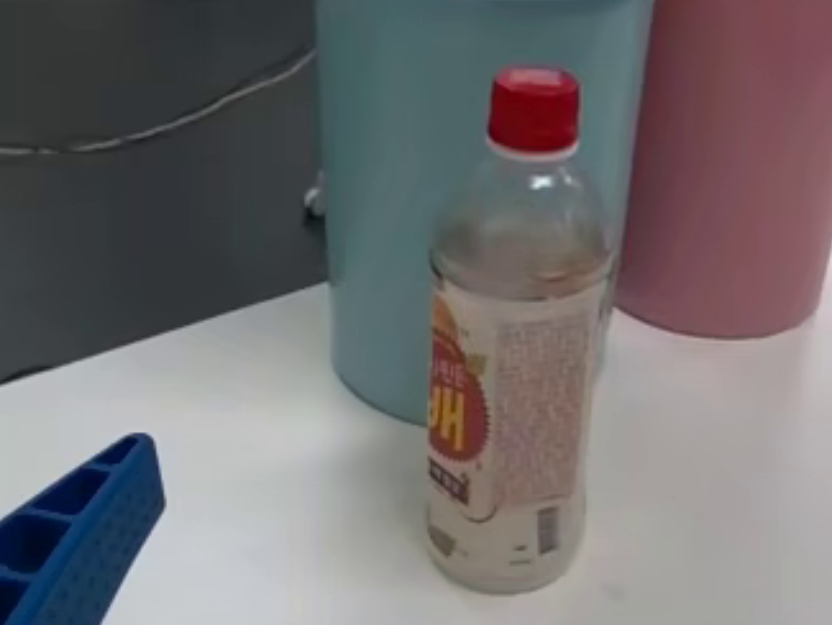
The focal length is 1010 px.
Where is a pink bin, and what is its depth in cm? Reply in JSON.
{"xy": [761, 106], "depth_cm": 51.2}
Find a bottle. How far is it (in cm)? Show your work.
Position in the image: (515, 347)
Edge pixels: (432, 329), (606, 333)
Size in pixels = √((606 − 432)² + (333 − 329)²) = 174 px
Actual size ≈ 6.5 cm
Depth = focal length × actual size / size in pixels = 1010 × 6.5 / 174 = 37.7 cm
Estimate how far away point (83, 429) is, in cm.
47.9
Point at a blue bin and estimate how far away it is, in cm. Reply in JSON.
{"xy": [449, 116], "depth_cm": 41.4}
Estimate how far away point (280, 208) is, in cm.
249.5
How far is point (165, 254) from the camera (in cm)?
230.1
